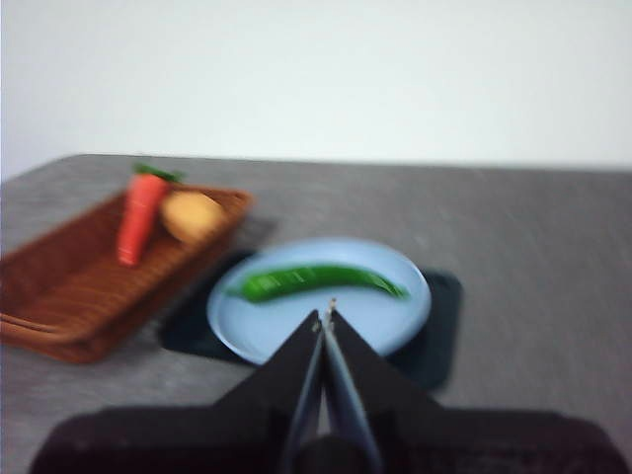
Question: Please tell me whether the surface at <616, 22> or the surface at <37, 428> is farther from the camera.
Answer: the surface at <616, 22>

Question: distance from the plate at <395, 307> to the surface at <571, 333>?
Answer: 5.8 inches

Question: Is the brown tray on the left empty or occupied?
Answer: Occupied

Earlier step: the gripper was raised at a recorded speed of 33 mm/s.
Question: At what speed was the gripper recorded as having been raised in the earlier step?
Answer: The gripper was recorded as having been raised at 33 mm/s.

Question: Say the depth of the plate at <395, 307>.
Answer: 16.3 inches

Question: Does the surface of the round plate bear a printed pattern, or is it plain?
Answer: The visible surface of the plate is plain, with no printed pattern.

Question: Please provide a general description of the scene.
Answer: A light blue plate holding a long green pepper rests on a flat black tray or mat on a dark grey surface. To the left is a brown tray containing a red, elongated item with a green top and a rounded, yellowish-orange item. Dark gripper fingers extend into view from the bottom edge.

